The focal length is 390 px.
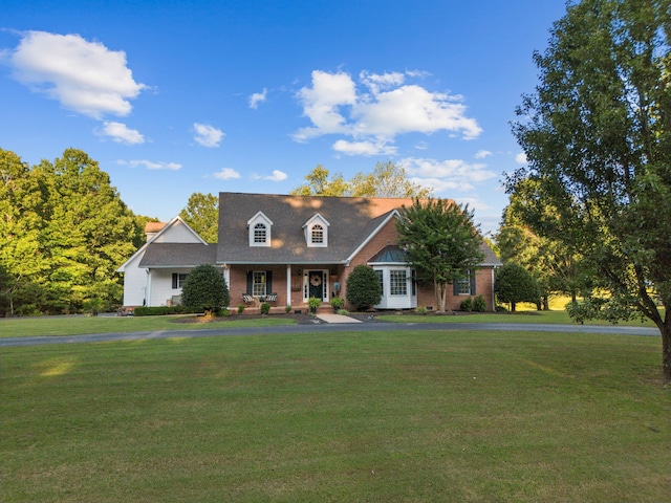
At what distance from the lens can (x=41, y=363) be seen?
26.5 feet

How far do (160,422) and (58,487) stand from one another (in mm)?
1540

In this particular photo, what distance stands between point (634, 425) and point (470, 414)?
2068 mm

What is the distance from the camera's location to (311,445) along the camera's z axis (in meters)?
4.37

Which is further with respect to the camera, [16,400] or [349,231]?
[349,231]

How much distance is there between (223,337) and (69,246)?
2609 centimetres

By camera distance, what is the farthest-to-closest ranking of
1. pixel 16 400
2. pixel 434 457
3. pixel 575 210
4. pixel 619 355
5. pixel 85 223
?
1. pixel 85 223
2. pixel 619 355
3. pixel 575 210
4. pixel 16 400
5. pixel 434 457

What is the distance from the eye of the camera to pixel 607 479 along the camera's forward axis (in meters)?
3.73

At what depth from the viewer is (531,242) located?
3105 cm

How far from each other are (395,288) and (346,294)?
2.91m

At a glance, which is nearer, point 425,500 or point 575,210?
point 425,500

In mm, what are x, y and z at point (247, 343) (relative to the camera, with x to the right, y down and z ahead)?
(-2359, 2472, 10391)

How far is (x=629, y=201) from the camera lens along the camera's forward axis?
6145 mm

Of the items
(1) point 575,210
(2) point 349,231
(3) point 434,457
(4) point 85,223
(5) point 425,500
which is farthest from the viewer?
(4) point 85,223

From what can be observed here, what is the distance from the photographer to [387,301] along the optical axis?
72.2ft

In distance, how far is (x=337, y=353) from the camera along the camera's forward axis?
8.97 metres

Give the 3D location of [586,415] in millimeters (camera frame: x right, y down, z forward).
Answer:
(3493, 2282, 5363)

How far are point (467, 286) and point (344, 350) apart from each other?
17086 millimetres

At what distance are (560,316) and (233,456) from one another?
20106 millimetres

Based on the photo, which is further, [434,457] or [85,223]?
[85,223]

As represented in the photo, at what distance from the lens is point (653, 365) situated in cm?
812

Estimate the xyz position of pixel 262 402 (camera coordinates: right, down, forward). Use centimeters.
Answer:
(-109, 226, 575)

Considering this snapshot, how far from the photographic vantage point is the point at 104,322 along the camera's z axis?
1739 cm
